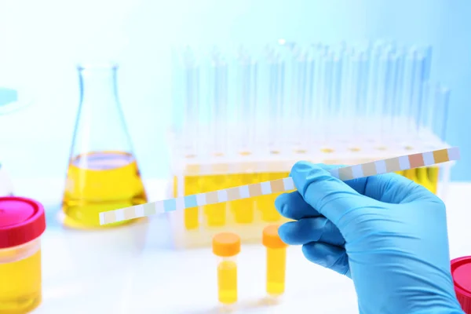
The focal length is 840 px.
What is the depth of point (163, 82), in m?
1.037
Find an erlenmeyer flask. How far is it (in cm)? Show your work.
Pixel: (100, 153)
Opposite edges: (98, 225), (101, 65)
Size in pixels = √((101 - 98)² + (225 - 65)²) = 160 px
True size ≈ 16.1 cm
Depth = focal length · true size / size in pixels = 840 · 16.1 / 160 = 84.5 cm
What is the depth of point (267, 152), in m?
0.823
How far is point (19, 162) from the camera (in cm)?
107.0
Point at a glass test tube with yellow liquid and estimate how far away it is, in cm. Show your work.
Pixel: (227, 265)
Opposite edges: (226, 232), (228, 304)
Size in pixels = √((228 - 226)² + (304 - 232)²) = 72 px
True size ≈ 6.2 cm
Depth = focal length · true size / size in pixels = 840 · 6.2 / 72 = 72.3 cm
